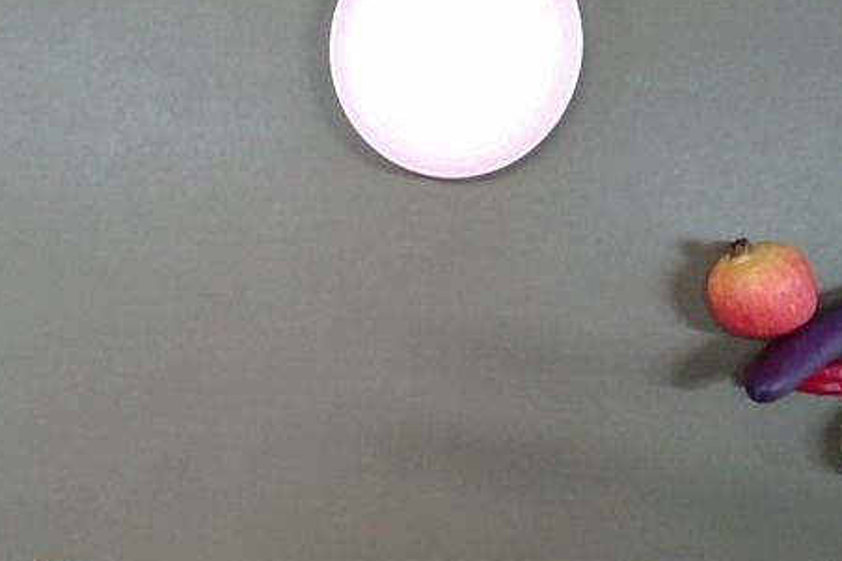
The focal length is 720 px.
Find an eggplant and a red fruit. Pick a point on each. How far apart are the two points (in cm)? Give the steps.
Eggplant: at (785, 364), depth: about 57.6 cm
Red fruit: at (764, 293), depth: about 55.9 cm
Offset in the image plane: about 6.2 cm
Depth offset = 57.6 - 55.9 = 1.7 cm
Straight-line distance = sqrt(offset in the image plane^2 + depth offset^2) = sqrt(6.2^2 + 1.7^2) = 6.4 cm
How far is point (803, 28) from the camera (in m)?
0.586
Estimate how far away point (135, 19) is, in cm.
58.6
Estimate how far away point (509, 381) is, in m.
0.638
